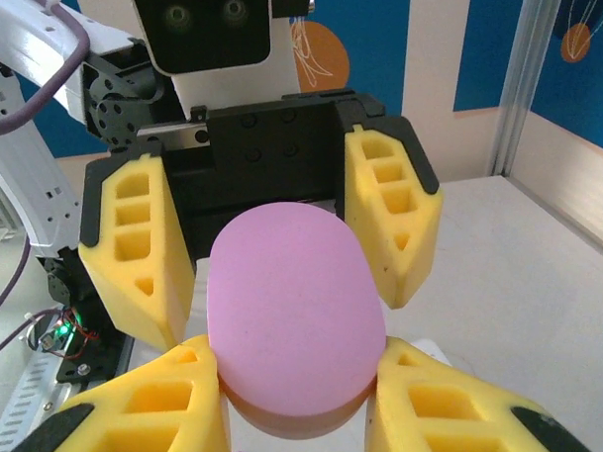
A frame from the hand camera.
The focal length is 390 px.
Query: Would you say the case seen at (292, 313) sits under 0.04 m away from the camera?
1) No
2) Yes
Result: 1
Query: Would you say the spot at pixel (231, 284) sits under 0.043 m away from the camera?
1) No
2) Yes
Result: 1
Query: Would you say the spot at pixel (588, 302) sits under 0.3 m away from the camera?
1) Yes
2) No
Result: 2
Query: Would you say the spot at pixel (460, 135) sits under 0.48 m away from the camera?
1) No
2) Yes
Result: 1
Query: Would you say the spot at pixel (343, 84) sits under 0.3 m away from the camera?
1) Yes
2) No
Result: 2
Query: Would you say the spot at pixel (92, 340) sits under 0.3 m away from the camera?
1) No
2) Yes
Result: 1
